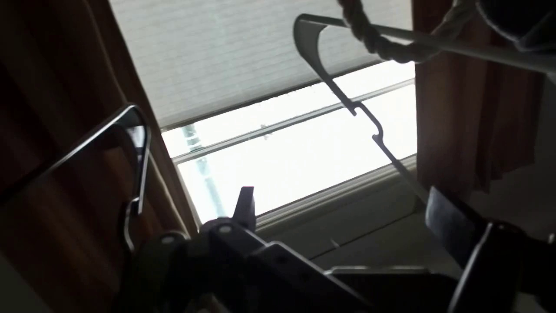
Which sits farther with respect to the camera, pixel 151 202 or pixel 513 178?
pixel 513 178

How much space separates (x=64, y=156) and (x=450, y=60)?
122.8cm

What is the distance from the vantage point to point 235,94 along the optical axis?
3.282ft

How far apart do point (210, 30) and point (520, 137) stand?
137.1 centimetres

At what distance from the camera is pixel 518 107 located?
134.4 centimetres

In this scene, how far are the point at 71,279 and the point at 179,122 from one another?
0.56m

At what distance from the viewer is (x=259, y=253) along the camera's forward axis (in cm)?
9.3

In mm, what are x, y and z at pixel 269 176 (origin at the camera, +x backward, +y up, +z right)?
(-1235, -73, -40)

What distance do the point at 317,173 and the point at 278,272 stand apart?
4.034ft

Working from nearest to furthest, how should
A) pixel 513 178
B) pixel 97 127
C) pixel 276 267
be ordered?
1. pixel 276 267
2. pixel 97 127
3. pixel 513 178

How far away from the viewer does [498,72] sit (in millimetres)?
1176

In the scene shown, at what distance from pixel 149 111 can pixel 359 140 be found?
0.83 m

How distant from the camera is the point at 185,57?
3.007 ft

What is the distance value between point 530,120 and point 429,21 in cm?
75.1

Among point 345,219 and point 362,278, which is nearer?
point 362,278

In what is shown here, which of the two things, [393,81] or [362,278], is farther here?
[393,81]

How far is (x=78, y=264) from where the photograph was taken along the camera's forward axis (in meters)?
0.90

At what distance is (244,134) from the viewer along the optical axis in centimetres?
114.4

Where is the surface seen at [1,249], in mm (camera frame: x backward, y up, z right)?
(-825, -238, -721)

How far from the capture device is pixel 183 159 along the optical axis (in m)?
1.08

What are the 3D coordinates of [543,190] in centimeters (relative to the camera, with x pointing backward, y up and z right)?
(-151.7, -15.4, 125.0)

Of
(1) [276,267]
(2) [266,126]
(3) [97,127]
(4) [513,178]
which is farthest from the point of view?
(4) [513,178]

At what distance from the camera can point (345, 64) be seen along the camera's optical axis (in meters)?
1.11
